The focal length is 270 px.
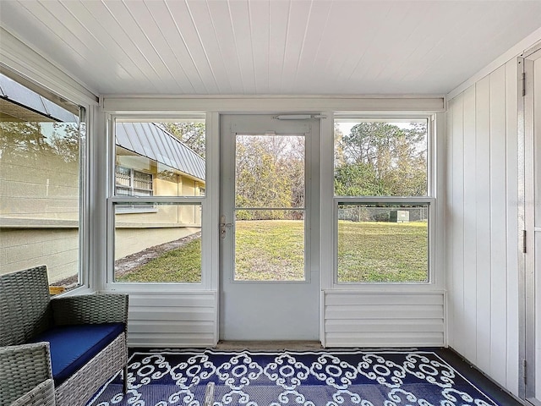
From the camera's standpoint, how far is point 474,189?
2158 millimetres

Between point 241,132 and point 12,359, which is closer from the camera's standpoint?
point 12,359

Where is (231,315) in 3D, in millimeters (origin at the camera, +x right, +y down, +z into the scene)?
(-377, 1082, 2607)

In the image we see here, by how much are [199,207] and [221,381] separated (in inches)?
57.0

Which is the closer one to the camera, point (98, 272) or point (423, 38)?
point (423, 38)

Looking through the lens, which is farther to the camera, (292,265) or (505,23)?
(292,265)

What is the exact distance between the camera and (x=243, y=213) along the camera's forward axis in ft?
8.71

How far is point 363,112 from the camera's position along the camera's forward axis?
2.57m

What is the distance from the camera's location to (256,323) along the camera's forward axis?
260 cm

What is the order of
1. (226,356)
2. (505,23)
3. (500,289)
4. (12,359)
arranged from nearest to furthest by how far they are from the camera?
(12,359), (505,23), (500,289), (226,356)

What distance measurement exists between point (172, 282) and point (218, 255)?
0.51 m

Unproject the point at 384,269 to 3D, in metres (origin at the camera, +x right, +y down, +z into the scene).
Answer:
(1.09, 0.63, 2.60)

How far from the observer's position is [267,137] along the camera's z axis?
2.67 metres

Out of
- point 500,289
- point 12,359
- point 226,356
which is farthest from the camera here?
point 226,356

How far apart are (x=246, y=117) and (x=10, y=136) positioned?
173cm

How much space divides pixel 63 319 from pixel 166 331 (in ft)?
2.79

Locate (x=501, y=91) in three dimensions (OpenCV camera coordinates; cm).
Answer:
(162, -78, 191)

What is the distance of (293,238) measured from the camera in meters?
2.65

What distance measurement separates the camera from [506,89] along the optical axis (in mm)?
1867

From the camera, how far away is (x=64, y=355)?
1478 mm

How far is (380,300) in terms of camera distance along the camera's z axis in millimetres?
2506

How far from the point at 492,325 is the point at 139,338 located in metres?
2.87

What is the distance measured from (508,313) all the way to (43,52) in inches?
143
